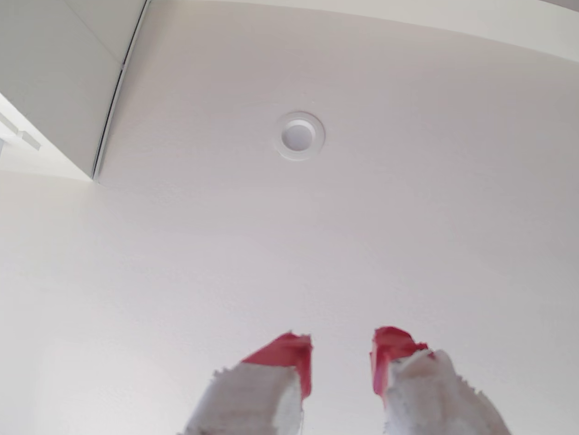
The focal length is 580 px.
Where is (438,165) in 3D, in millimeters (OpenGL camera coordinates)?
(209, 74, -783)

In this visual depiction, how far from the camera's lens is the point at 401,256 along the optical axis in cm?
75.8

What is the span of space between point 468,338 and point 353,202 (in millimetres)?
245

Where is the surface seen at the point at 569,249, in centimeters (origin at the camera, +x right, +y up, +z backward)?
(40.2, -4.4, -74.1)

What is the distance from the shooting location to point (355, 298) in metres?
0.751

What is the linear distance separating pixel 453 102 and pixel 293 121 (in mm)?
237

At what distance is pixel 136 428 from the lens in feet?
2.413

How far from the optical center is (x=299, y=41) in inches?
33.27

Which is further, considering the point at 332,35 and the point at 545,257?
the point at 332,35

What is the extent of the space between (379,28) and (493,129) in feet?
0.775

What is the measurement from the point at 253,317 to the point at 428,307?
234 mm

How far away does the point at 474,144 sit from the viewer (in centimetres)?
78.7

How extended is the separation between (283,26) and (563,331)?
2.049 ft

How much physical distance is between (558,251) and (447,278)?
17.6 cm

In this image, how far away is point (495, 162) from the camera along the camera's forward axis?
779 mm

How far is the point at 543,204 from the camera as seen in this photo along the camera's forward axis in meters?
0.760

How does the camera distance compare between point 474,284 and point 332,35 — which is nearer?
point 474,284

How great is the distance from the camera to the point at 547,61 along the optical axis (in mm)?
813

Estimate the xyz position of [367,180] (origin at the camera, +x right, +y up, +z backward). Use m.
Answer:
(0.107, 0.051, -0.785)

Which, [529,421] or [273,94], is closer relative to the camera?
[529,421]

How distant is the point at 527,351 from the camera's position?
71.3cm
